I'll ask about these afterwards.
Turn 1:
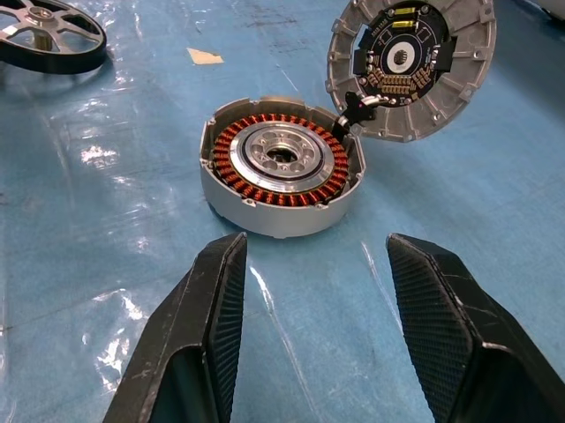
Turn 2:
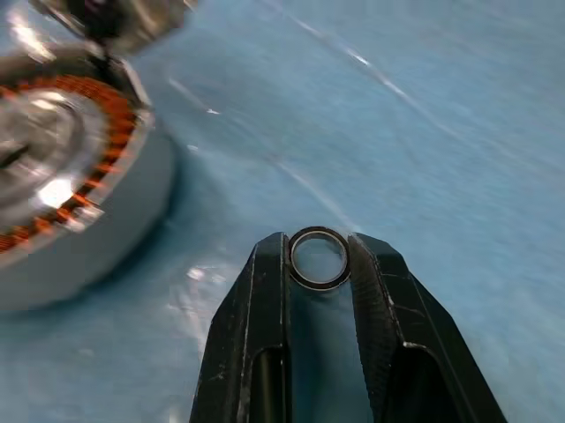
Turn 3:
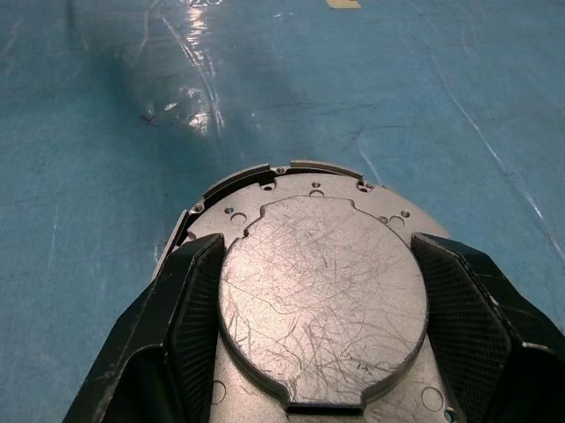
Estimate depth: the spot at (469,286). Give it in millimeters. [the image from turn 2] It's roughly 112 mm from the lens.
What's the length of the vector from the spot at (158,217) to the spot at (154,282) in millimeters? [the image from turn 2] ~26 mm
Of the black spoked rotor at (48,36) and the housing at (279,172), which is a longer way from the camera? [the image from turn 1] That's the black spoked rotor.
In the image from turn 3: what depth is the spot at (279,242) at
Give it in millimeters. Its depth is about 93 mm.
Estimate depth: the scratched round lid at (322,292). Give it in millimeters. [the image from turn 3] Its depth is about 83 mm.
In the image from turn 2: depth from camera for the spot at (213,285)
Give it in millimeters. Somewhere near 116 mm.
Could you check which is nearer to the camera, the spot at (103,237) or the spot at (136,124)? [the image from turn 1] The spot at (103,237) is closest.
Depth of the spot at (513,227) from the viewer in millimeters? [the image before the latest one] Roughly 122 mm from the viewpoint.
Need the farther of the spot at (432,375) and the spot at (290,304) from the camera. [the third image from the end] That's the spot at (290,304).
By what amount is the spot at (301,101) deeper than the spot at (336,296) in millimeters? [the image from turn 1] It's 40 mm farther away.
